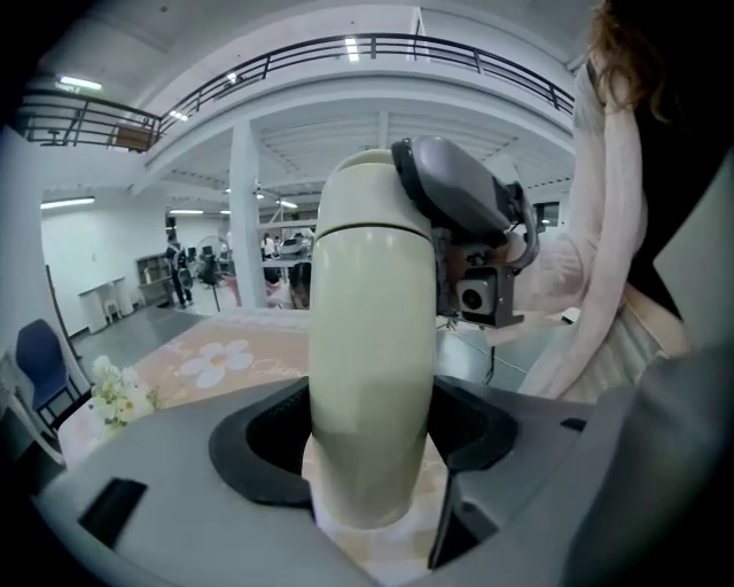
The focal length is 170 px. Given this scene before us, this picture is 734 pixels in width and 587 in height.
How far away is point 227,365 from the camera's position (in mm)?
304

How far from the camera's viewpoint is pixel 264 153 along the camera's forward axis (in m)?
2.341

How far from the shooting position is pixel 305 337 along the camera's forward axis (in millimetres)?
437

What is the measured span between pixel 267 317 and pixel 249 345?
6.58 inches

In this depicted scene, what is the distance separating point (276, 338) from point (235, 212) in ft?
6.213

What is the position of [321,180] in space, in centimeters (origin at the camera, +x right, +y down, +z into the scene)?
(-46.8, -112.2, 152.4)

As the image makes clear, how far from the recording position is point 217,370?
28.3 centimetres

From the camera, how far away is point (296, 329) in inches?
18.60

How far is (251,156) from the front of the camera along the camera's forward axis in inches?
56.05

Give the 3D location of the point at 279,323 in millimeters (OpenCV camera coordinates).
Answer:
(-278, 97, 500)

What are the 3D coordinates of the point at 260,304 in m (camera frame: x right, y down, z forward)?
(-1.324, 0.145, 1.932)

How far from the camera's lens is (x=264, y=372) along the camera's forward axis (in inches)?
11.99

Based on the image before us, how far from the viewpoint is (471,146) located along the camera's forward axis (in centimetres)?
209.4

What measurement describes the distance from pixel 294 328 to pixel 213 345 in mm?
229

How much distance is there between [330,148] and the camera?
251.7 cm

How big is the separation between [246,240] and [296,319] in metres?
1.670
